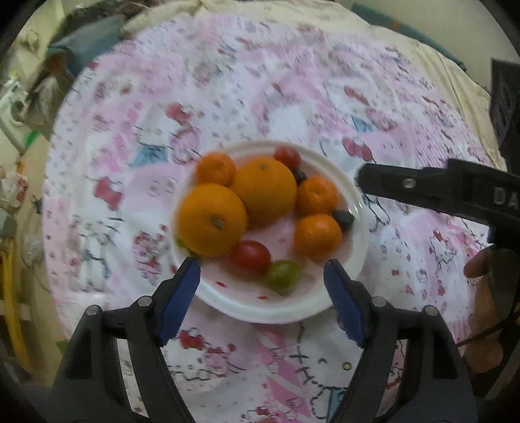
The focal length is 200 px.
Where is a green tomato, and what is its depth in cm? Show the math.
Position in the image: (281, 274)
Endpoints: (274, 292), (290, 260)
Size in the image = √((290 − 274)² + (292 − 260)²) = 36 px
True size ≈ 3.1 cm
Distance from the camera = focal length × true size ÷ size in the image = 200 × 3.1 ÷ 36 = 17.2 cm
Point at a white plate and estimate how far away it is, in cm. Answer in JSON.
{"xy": [260, 312], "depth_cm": 14.5}
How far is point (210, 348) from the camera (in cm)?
14.6
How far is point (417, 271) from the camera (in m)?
0.171
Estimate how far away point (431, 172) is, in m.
0.070
